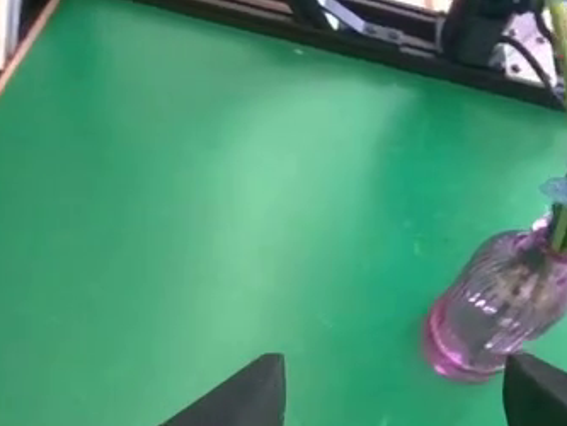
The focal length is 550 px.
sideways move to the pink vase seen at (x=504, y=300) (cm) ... 7.0 to the right
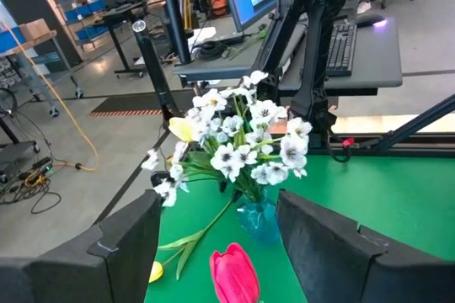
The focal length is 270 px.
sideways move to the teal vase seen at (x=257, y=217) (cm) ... 10.1 to the right
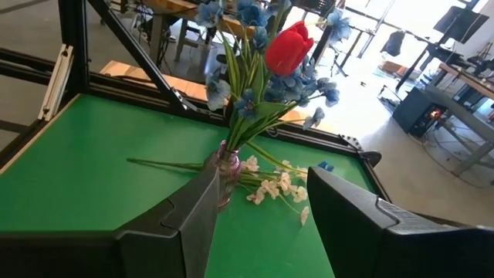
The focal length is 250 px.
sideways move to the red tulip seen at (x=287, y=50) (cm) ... 2.5 to the right
